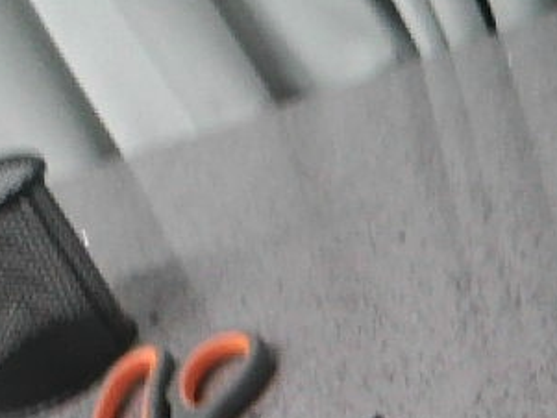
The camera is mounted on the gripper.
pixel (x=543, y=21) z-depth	23.6 inches
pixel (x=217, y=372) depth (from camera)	15.0 inches
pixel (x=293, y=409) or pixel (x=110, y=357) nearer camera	pixel (x=293, y=409)
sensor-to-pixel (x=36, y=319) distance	16.2 inches
